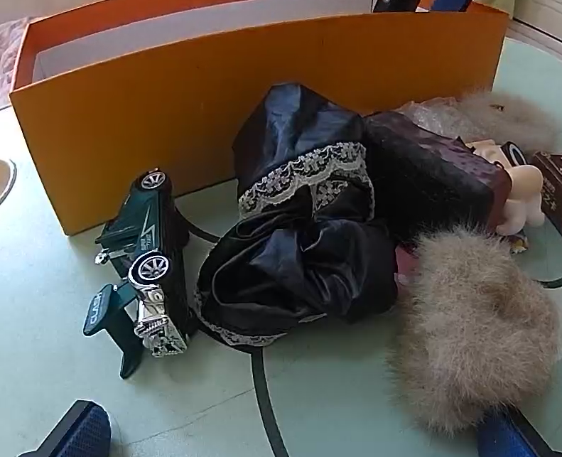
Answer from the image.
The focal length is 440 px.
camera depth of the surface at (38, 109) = 121 mm.
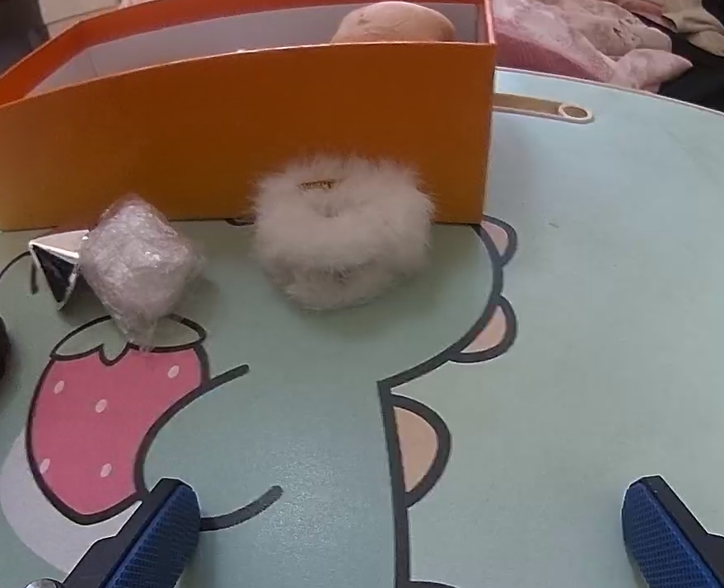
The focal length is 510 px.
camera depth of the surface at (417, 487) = 118 mm.
